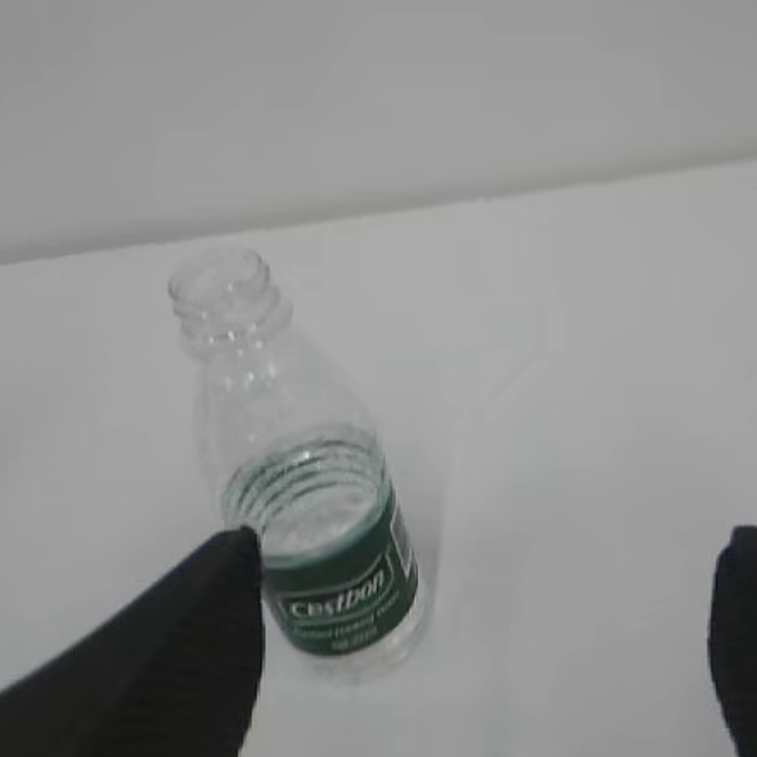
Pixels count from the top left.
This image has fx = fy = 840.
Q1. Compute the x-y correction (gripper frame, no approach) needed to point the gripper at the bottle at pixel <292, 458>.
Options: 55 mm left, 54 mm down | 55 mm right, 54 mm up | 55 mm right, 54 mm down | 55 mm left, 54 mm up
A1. 55 mm left, 54 mm down

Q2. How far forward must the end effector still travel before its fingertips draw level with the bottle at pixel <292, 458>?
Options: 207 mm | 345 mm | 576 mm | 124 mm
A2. 124 mm

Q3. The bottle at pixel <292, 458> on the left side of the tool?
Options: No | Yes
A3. Yes

